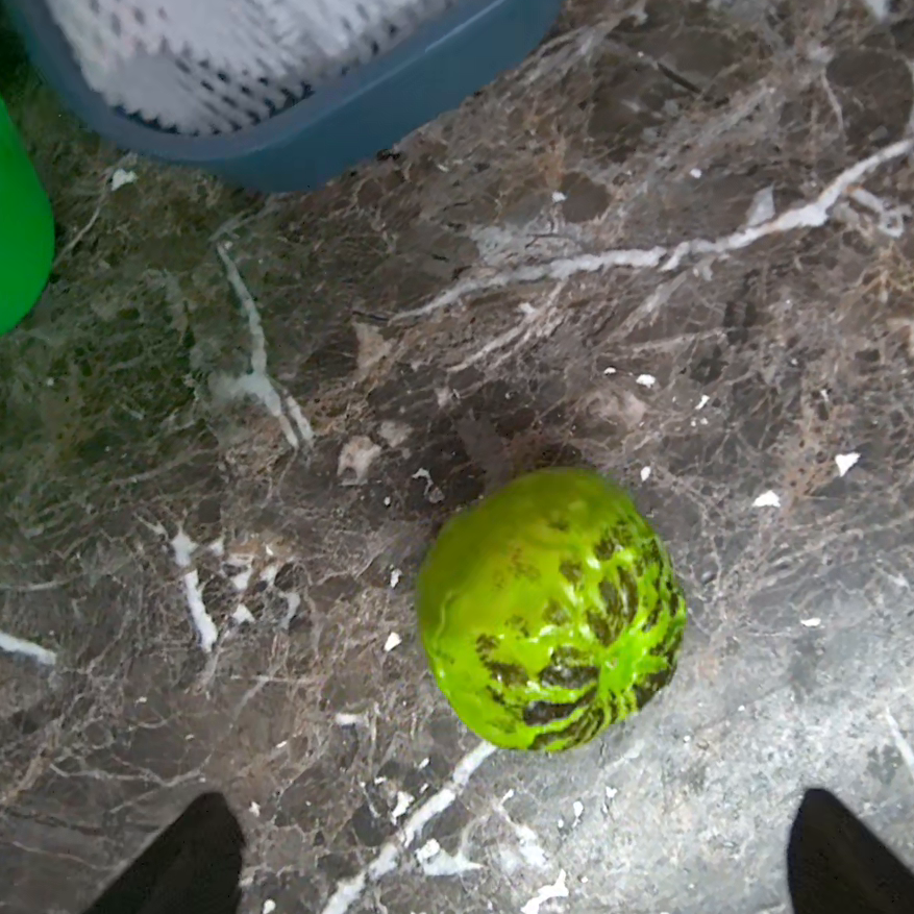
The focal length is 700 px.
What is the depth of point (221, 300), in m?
0.240
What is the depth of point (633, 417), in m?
0.235
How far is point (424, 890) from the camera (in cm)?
23.6
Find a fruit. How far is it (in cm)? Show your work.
Location: (549, 598)
Endpoints: (437, 680), (661, 543)
Span in pixels = √((661 − 437)² + (680 − 543)²) = 263 px
Real span ≈ 6.5 cm
Distance = focal length × real span / span in pixels = 700 × 6.5 / 263 = 17.3 cm
